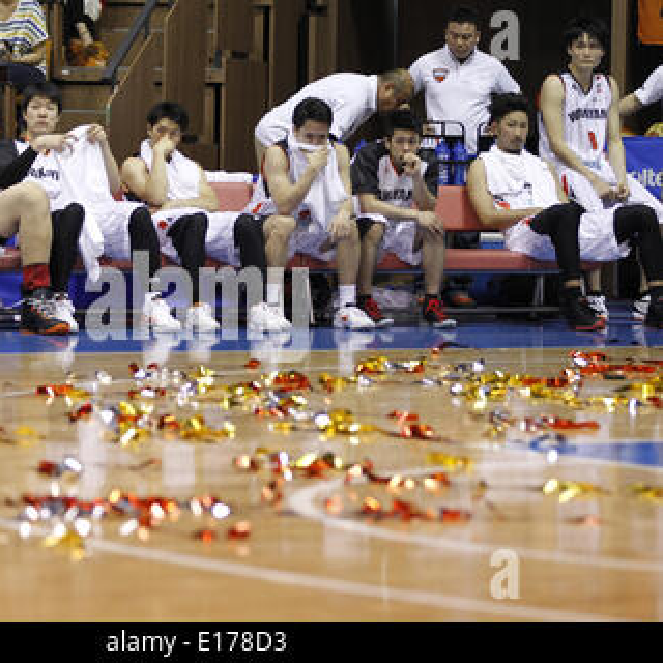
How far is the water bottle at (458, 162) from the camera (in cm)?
1535.9
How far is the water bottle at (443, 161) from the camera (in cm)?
1534.4
